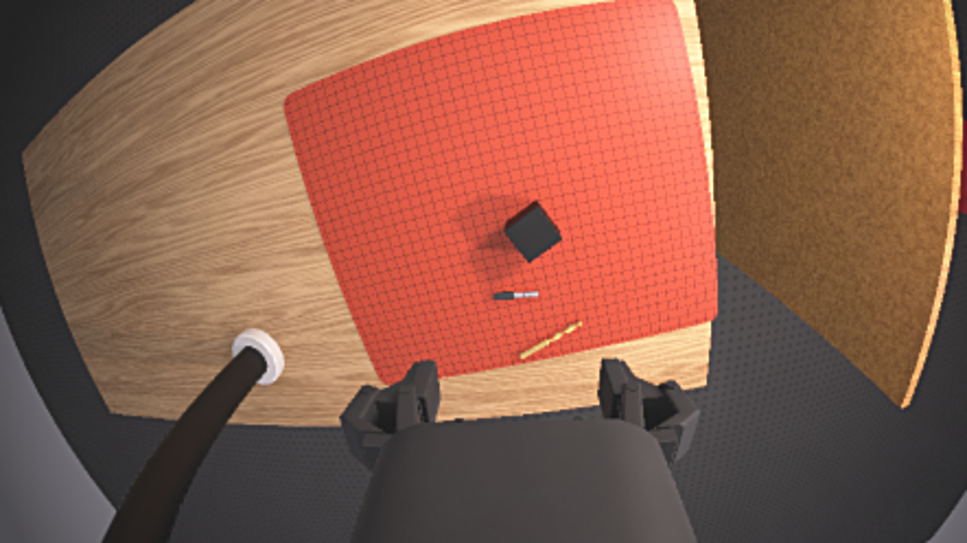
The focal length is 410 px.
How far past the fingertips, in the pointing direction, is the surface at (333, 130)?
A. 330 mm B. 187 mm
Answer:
A
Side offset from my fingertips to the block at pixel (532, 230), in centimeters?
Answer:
Right by 1.7 cm
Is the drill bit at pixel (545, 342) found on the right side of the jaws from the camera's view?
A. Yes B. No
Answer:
A
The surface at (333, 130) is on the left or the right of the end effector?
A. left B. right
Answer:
A
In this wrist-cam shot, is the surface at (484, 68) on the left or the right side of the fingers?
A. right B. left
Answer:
B
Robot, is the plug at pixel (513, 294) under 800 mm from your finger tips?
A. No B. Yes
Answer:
B
